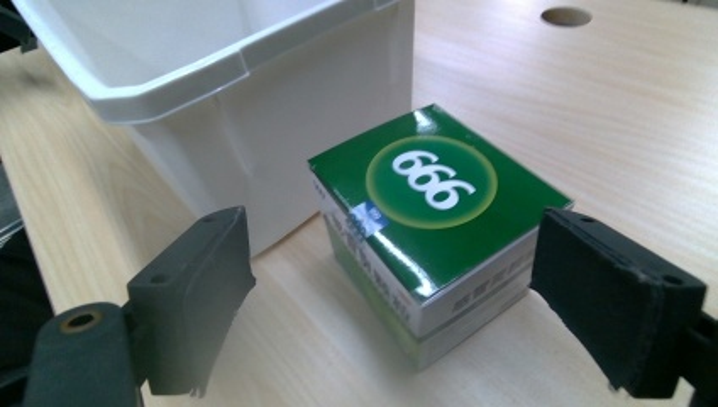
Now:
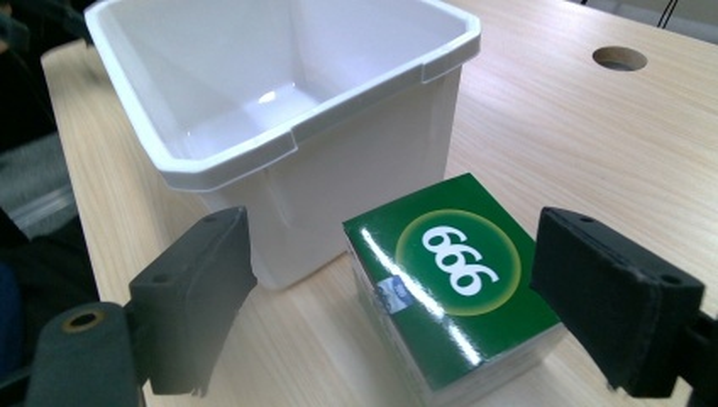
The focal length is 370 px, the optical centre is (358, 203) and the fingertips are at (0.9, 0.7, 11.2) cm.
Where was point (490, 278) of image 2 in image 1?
[466, 191]
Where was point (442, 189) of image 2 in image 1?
[409, 119]
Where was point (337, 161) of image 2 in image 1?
[296, 99]
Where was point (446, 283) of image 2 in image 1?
[421, 201]
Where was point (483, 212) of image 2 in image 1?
[454, 135]
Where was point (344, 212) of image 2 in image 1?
[309, 150]
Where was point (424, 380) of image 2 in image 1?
[409, 297]
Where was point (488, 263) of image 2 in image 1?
[463, 177]
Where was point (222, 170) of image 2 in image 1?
[164, 94]
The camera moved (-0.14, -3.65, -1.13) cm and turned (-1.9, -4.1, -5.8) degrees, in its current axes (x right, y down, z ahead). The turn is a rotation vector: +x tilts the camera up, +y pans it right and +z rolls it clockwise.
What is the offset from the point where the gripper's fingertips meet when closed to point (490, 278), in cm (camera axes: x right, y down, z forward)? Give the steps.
Same point in image 1: (466, 191)
Lens distortion: small
Corrected for the turn = (466, 191) rotated by (1.9, 4.1, 5.8) degrees = (497, 191)
Disparity in y = 191 - 278 = -87 px
Pixels from centre = 191 - 203 = -12 px
Depth = (focal length * move down - pixels from centre * move ahead) / disparity = (370 * (-3.65) - (-12) * (-1.13)) / (-87) = (-1350.5 - 13.56) / (-87) = -1364.06 / (-87) = 15.7 cm
Right of the camera = (x - centre x) * depth / focal length = (490 - 358) * 15.7 / 370 = 5.6 cm
Down from the camera = (y - centre y) * depth / focal length = (278 - 203) * 15.7 / 370 = 3.2 cm
Offset = (right, down, depth) - fingertips = (5.6, 3.2, 15.7) - (0.9, 0.7, 11.2) = (4.7, 2.5, 4.5) cm
Would the fingertips close on that exact spot? no
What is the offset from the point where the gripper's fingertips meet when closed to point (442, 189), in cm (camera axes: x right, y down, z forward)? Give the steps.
Same point in image 1: (409, 119)
Lens distortion: small
Corrected for the turn = (409, 119) rotated by (1.9, 4.1, 5.8) degrees = (446, 112)
Disparity in y = 112 - 189 = -77 px
Pixels from centre = 112 - 203 = -91 px
Depth = (focal length * move down - pixels from centre * move ahead) / disparity = (370 * (-3.65) - (-91) * (-1.13)) / (-77) = (-1350.5 - 102.83) / (-77) = -1453.33 / (-77) = 18.9 cm
Right of the camera = (x - centre x) * depth / focal length = (442 - 358) * 18.9 / 370 = 4.3 cm
Down from the camera = (y - centre y) * depth / focal length = (189 - 203) * 18.9 / 370 = -0.7 cm
Offset = (right, down, depth) - fingertips = (4.3, -0.7, 18.9) - (0.9, 0.7, 11.2) = (3.4, -1.4, 7.7) cm
Would the fingertips close on that exact spot? no
